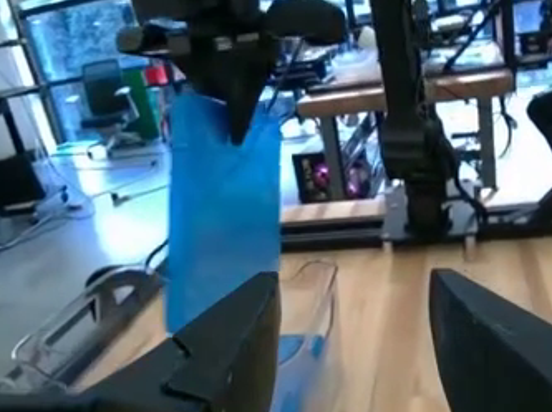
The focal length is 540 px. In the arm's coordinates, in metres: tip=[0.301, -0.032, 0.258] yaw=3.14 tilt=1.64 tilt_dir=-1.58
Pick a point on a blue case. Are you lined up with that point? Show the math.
Blue case: pixel (226, 174)
Going straight down, the gripper lands: below the picture
Gap right in the picture ≈ -0.082 m
Gap up in the picture ≈ 0.317 m
Picture right, in the arm's axes = (cos(yaw), sin(yaw)) = (cos(3.14), sin(3.14)) = (-1.000, 0.002)
Picture up, in the arm's axes = (-sin(yaw), cos(yaw)) = (-0.002, -1.000)
Move = gap right × picture right + gap up × picture up = -0.082 × (-1.000, 0.002) + 0.317 × (-0.002, -1.000) = (0.081, -0.317) m
New position = tip + move = (0.301, -0.032) + (0.081, -0.317) = (0.382, -0.349) m
Length of the move = √(0.081² + (-0.317)²) = 0.327 m
Lined up (within 0.02 m)? 0.327 ≥ 0.02, so no
